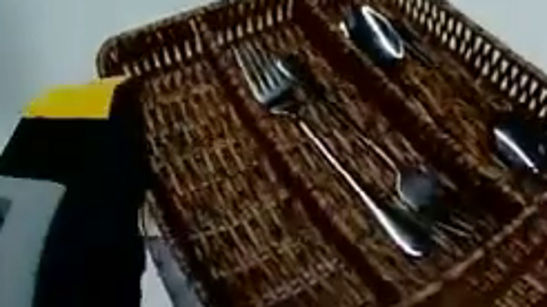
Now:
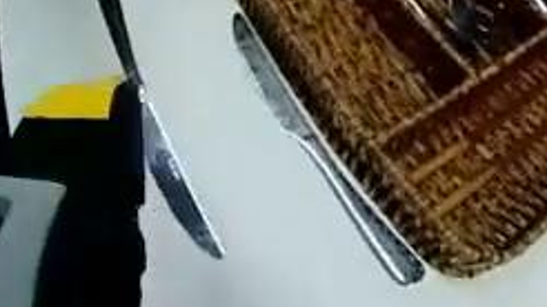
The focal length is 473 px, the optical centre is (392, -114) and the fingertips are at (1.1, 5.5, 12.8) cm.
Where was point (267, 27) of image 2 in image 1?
[174, 214]
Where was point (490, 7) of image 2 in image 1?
[454, 176]
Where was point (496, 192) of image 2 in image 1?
out of view
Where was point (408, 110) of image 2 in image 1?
out of view
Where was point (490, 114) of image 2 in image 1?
out of view
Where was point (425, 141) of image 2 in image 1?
out of view
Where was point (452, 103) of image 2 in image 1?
out of view
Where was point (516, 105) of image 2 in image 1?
[484, 300]
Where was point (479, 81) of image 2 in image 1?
[428, 294]
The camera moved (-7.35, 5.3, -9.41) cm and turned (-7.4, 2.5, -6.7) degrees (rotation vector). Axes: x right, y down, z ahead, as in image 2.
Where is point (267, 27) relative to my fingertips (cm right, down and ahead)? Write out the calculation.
Match in image 1: (174, 214)
Lens distortion: too large to triangulate
Depth by eye ≈ 30.2 cm
Right of the camera ≈ -8.4 cm
Down from the camera ≈ 9.6 cm
From the fingertips = (right, down, depth) - fingertips = (-8.4, 9.6, 30.2) - (1.1, 5.5, 12.8) = (-9.5, 4.1, 17.4) cm
Between the fingers? no
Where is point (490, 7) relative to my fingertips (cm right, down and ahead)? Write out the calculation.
Match in image 1: (454, 176)
Lens distortion: too large to triangulate
Depth by eye ≈ 37.2 cm
Right of the camera ≈ 8.0 cm
Down from the camera ≈ 9.9 cm
From the fingertips = (right, down, depth) - fingertips = (8.0, 9.9, 37.2) - (1.1, 5.5, 12.8) = (6.9, 4.4, 24.4) cm
Between the fingers? no
